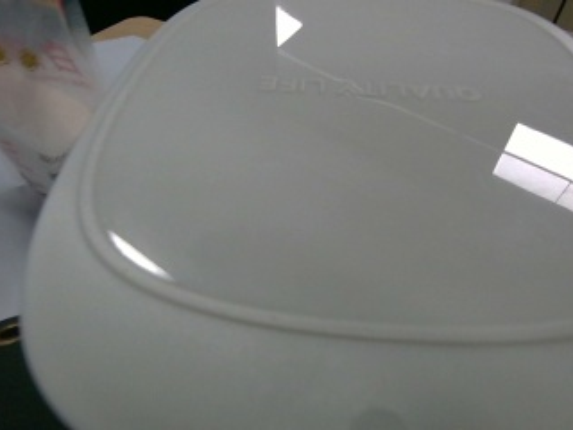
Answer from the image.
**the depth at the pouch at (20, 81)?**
The pouch at (20, 81) sits about 211 millimeters away.

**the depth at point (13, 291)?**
Point (13, 291) sits about 251 millimeters away.

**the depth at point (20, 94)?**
Point (20, 94) sits about 214 millimeters away.

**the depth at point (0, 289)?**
Point (0, 289) sits about 252 millimeters away.

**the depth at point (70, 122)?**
Point (70, 122) sits about 228 millimeters away.

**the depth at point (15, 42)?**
Point (15, 42) sits about 199 millimeters away.

